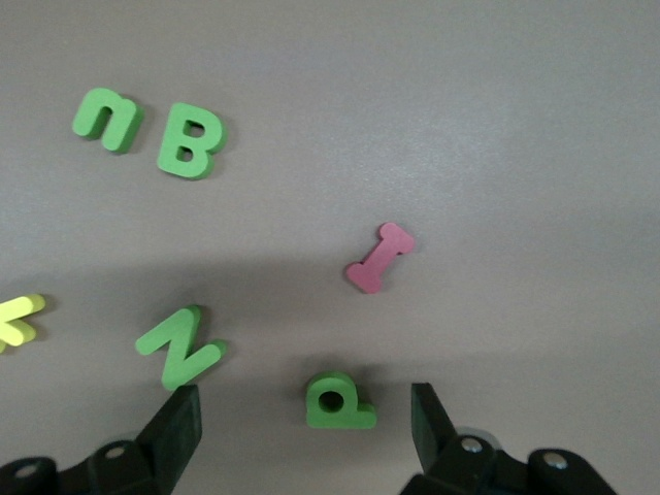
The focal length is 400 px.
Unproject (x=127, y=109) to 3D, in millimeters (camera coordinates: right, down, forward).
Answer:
(-90, -61, 174)

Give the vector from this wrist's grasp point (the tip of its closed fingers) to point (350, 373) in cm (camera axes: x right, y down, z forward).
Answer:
(1.9, -0.1, 2.4)

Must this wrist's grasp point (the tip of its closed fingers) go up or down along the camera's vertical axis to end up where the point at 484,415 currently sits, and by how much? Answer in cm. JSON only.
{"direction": "down", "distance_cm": 1.9}

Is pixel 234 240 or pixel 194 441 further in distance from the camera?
pixel 234 240

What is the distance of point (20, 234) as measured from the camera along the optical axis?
184 millimetres

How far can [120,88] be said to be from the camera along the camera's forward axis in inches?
7.09

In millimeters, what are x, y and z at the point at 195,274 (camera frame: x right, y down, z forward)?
(-64, 12, 185)

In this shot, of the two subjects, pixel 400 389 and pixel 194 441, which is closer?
pixel 194 441

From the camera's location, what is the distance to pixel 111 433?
0.191 m

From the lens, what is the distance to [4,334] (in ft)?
0.586

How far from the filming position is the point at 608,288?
7.26 inches

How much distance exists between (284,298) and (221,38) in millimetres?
121

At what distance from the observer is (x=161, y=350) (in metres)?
0.188

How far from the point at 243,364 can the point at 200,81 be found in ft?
0.432

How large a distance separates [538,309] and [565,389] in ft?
0.134

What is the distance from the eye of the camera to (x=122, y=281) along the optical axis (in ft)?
0.609

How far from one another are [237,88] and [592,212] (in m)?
0.172

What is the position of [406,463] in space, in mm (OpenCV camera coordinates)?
(36, 103, 191)

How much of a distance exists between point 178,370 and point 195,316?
2.6cm

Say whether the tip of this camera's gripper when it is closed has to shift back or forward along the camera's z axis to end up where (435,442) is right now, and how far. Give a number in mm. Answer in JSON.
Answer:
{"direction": "back", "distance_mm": 48}

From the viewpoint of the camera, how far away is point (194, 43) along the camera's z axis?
179 mm

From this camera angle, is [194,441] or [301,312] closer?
[194,441]

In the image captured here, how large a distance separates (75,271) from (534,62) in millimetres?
232

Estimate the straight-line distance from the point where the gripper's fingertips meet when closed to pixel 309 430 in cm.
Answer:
3.8

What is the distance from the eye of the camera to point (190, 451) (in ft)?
0.459
